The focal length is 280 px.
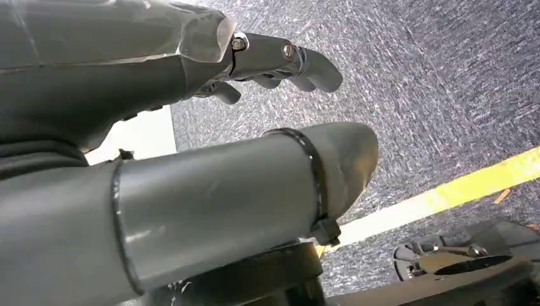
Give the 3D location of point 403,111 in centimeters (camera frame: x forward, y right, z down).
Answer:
(59.8, 29.1, -9.4)

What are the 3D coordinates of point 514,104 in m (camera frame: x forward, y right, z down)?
(0.464, 0.417, -0.084)

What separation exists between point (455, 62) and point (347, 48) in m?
0.263

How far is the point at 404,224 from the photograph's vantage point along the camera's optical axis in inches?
22.39

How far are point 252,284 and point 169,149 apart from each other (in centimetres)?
135.9

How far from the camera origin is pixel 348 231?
0.661 meters

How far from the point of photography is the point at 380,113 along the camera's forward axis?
63.5cm

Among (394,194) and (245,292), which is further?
(394,194)

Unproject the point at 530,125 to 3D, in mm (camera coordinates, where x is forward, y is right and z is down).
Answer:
(447, 426, -47)

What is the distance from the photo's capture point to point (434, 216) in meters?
0.531

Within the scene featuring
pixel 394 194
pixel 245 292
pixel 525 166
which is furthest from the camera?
pixel 394 194

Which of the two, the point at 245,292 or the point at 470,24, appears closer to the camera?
the point at 245,292

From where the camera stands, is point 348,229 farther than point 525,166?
Yes

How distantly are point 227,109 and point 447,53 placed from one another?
0.757m

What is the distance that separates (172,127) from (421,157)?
3.948 ft

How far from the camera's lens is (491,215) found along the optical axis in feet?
1.536

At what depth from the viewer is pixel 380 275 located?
59.2 cm

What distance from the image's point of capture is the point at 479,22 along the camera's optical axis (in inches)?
20.21

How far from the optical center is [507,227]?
0.445 m

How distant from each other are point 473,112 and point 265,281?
0.561m

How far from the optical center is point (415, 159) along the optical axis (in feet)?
1.867

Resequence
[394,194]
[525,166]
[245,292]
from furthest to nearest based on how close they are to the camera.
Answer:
[394,194]
[525,166]
[245,292]

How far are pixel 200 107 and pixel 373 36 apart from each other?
0.812m
